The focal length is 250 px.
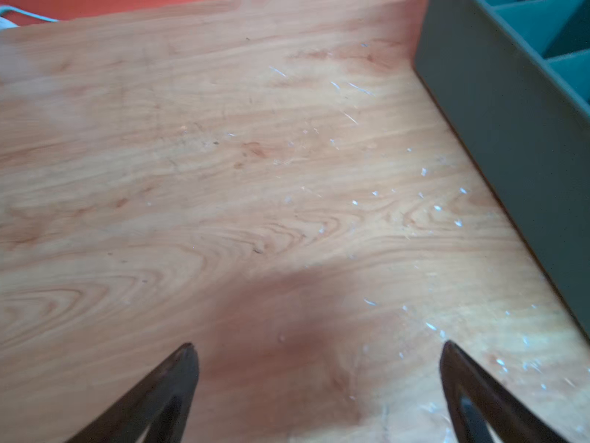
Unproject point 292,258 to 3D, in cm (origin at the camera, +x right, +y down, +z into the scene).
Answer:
(-0.1, 2.5, 18.1)

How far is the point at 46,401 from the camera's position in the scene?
0.537 ft

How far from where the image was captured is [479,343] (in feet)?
0.481

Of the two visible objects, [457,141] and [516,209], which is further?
[457,141]

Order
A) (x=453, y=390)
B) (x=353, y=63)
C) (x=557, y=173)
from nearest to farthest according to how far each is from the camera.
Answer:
(x=453, y=390)
(x=557, y=173)
(x=353, y=63)

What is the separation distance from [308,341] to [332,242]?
6.4 centimetres

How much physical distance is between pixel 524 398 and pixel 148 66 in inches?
16.35

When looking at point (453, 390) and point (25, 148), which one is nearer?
point (453, 390)

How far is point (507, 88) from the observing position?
14.7cm

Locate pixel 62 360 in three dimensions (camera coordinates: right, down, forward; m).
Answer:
(-0.145, 0.081, 0.172)

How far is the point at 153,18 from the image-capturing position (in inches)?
12.65

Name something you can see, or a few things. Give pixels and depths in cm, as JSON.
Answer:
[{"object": "tray wall", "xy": [583, 177], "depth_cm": 11.7}]

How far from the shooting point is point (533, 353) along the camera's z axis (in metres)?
0.141

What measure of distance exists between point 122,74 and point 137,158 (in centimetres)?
11.7

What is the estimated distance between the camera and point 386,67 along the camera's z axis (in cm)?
25.0

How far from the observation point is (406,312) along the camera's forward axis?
158mm

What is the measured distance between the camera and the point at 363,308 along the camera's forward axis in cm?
16.2

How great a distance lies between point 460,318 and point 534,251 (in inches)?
2.79
